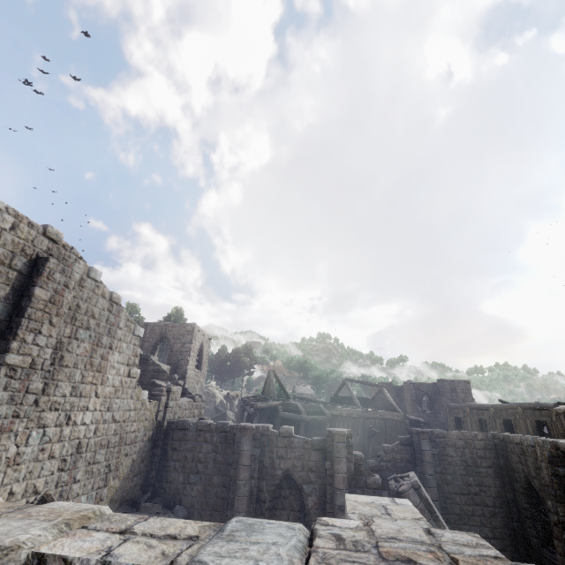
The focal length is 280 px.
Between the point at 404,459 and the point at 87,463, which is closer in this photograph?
the point at 87,463

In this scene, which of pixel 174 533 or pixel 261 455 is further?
pixel 261 455

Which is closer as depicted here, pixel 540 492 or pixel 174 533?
pixel 174 533

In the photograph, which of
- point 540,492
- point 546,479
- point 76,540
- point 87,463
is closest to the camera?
point 76,540

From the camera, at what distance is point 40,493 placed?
353 inches

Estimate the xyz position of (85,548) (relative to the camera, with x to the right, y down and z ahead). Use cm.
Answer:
(-127, 171, 182)

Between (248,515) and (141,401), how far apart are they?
7372 mm

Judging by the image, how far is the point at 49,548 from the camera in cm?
180

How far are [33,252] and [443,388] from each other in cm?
4130

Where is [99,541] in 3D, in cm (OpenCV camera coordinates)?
(-124, 176, 192)

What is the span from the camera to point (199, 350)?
3189 cm

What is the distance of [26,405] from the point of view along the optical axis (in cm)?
822

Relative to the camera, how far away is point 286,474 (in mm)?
13930

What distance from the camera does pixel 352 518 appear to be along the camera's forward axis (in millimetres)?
2541

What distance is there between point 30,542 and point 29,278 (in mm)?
9483

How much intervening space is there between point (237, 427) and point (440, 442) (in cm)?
1282

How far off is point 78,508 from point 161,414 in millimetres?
14825

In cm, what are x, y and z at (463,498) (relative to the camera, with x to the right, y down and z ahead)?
(1053, 1252, 1639)

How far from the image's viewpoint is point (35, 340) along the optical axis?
336 inches

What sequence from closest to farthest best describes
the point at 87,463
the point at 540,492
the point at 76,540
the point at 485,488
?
1. the point at 76,540
2. the point at 87,463
3. the point at 540,492
4. the point at 485,488

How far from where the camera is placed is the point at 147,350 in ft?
93.7

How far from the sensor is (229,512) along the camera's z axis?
13.3 meters

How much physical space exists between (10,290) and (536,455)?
2294cm
